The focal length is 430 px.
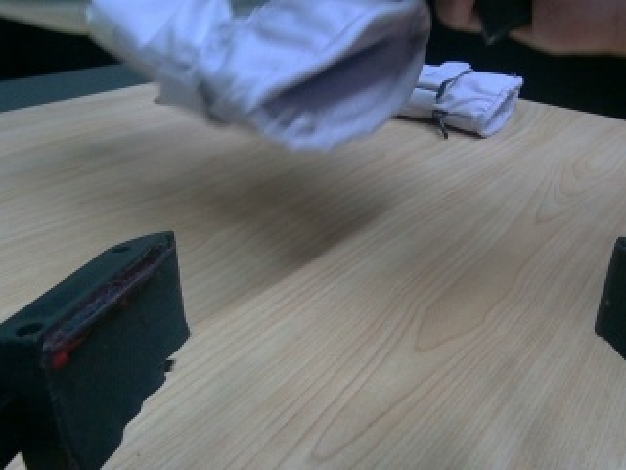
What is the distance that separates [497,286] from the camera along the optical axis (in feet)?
0.646

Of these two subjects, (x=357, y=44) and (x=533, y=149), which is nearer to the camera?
(x=357, y=44)

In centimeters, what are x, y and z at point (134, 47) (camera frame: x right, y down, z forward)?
(-7.9, -8.3, 19.5)

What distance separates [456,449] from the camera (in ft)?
0.433

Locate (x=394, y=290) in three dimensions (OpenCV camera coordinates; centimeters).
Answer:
(3.9, 2.6, 19.8)

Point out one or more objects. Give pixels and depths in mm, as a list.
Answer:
- lifted glove [286, 59]: 156 mm

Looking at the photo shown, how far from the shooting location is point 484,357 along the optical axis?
6.37 inches

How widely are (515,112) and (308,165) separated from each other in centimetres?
23.6

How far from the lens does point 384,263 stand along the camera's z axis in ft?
0.711

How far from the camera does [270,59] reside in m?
0.158

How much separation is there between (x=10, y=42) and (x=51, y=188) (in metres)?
1.574

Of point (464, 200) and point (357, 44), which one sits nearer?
point (357, 44)

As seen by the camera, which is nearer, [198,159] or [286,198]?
[286,198]

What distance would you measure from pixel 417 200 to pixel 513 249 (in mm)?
71

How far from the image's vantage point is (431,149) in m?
0.339

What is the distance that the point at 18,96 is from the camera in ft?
4.692

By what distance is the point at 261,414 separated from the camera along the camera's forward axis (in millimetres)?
148

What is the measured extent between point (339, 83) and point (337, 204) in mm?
111
